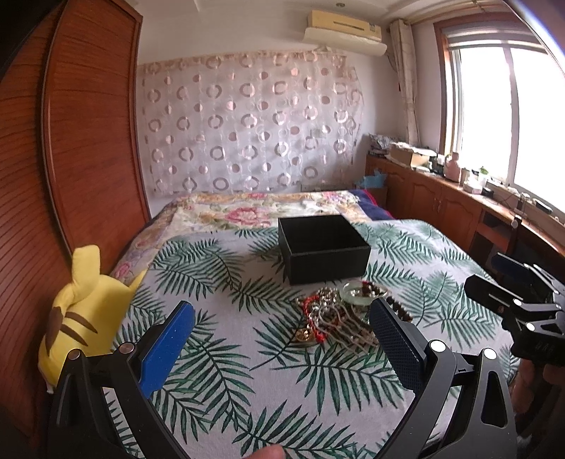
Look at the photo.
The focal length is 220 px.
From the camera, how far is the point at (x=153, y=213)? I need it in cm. Approximately 208.8 cm.
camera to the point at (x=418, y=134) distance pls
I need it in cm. Approximately 171.9 cm.
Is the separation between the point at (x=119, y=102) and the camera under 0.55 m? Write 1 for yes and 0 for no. 0
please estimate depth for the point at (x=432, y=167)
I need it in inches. Approximately 59.2 in.
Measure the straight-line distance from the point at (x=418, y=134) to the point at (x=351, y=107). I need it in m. Approximately 0.764 m.
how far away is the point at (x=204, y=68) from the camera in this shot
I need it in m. Approximately 1.491 m.
